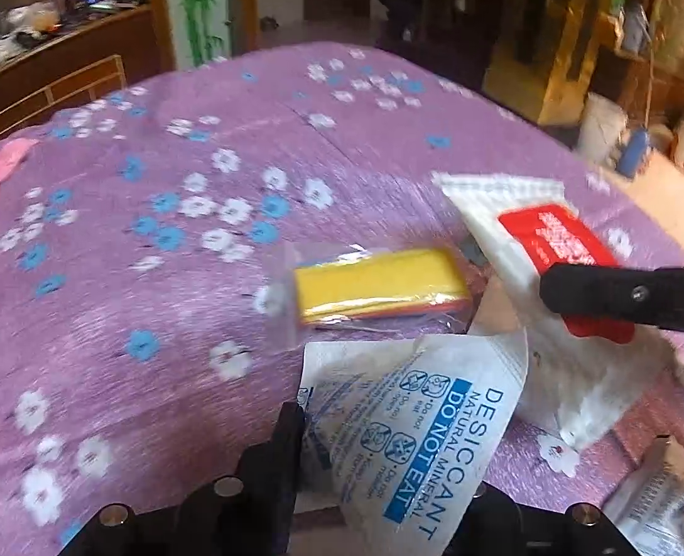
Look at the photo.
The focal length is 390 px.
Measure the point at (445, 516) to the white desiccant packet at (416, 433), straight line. About 0.8 inches.
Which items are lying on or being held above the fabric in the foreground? There is a white desiccant packet with blue print, a white packet with a red label, a yellow item in clear plastic, and part of a silvery packet at the right edge.
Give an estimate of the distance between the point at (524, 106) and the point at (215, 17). About 62.1 inches.
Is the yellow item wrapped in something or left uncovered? Wrapped in clear plastic
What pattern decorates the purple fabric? White and blue flowers
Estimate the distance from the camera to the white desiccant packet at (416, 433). About 3.0 inches.
